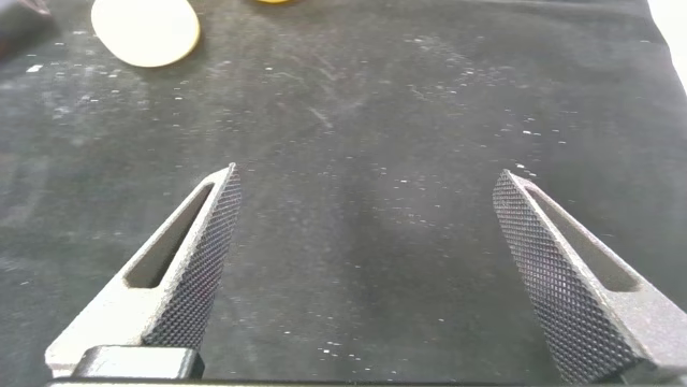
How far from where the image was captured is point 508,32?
278 mm

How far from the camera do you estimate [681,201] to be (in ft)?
0.740

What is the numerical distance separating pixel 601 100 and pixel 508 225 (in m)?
0.207

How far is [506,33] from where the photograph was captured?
10.91 inches

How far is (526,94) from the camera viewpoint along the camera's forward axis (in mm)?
255

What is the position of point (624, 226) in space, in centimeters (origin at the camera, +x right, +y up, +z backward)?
(17.8, -1.8, -21.7)

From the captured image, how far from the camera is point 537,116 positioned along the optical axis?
0.247 meters

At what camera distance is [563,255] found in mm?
90

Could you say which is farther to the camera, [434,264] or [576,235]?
[434,264]

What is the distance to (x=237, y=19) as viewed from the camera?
269mm

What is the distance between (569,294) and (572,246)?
14 mm

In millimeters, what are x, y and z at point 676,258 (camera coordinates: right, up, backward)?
(204, -37, -210)

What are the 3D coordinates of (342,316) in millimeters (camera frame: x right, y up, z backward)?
(1, -64, -188)

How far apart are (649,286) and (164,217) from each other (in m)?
0.216

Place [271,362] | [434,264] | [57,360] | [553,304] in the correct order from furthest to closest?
[434,264]
[271,362]
[553,304]
[57,360]

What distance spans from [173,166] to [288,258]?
0.313 feet

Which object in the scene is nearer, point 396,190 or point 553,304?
point 553,304

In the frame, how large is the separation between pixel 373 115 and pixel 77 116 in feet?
0.650

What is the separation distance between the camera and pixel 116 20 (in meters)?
0.228

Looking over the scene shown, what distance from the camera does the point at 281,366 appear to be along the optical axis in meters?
0.177

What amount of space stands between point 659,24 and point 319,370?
0.378 metres

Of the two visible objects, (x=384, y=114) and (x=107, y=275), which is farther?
(x=384, y=114)

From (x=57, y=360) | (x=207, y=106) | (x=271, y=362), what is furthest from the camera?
(x=207, y=106)
